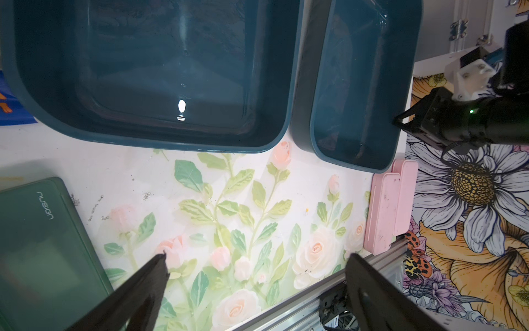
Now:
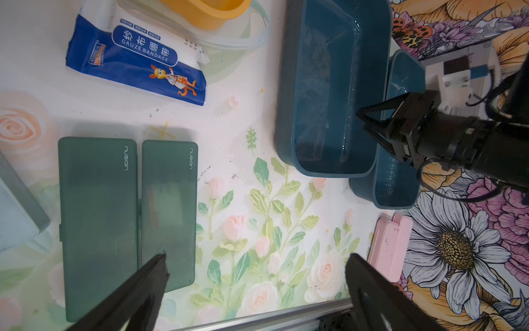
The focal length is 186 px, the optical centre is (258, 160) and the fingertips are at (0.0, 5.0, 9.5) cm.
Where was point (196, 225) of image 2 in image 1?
[111, 272]
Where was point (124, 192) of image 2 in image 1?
out of view
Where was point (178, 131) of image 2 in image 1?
[24, 168]
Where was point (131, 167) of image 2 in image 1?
out of view
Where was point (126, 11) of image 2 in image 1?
out of view
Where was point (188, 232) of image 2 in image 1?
[96, 286]
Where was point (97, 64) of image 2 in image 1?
out of view
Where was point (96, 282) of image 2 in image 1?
out of view
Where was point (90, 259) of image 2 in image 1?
out of view
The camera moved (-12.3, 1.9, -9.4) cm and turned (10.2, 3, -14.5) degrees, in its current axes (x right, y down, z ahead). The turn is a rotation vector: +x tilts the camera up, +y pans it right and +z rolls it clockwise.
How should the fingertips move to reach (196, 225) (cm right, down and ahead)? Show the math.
Match in image 1: (111, 272)
Lens distortion: small
Without the rotation = (111, 272) rotated by (-10.2, -3, 14.5) degrees = (43, 278)
Parallax in x = 43 - 196 = -153 px
Pixels from centre = 43 - 258 = -215 px
Depth = (focal length * move right - pixels from centre * move ahead) / parallax = (186 * (-12.3) - (-215) * (-9.4)) / (-153) = (-2287.8 - 2021) / (-153) = -4308.8 / (-153) = 28.2 cm
Right of the camera ≈ -9.4 cm
Down from the camera ≈ 9.3 cm
From the fingertips = (right, down, depth) - fingertips = (-9.4, 9.3, 28.2) - (0.0, 5.0, 9.5) = (-9.4, 4.3, 18.7) cm
Between the fingers? no
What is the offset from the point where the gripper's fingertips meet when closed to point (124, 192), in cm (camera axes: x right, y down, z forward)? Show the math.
Match in image 1: out of view, so can't triangulate
Depth ≈ 21.9 cm
Right of the camera ≈ -15.8 cm
Down from the camera ≈ 3.5 cm
From the fingertips = (right, down, depth) - fingertips = (-15.8, 3.5, 21.9) - (0.0, 5.0, 9.5) = (-15.8, -1.5, 12.4) cm
Between the fingers? no
